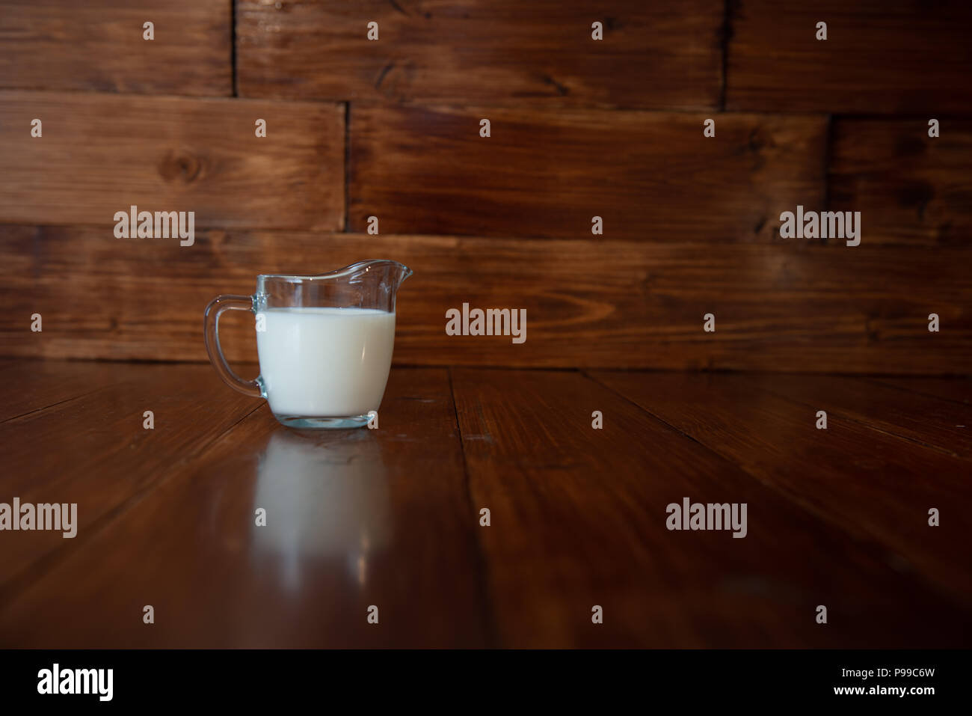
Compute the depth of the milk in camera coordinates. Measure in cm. Approximately 62.0 centimeters
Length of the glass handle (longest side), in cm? Approximately 5.8 centimeters
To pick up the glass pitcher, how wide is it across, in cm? Approximately 11.8 centimeters
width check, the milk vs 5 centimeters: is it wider Yep
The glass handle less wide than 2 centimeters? Nope
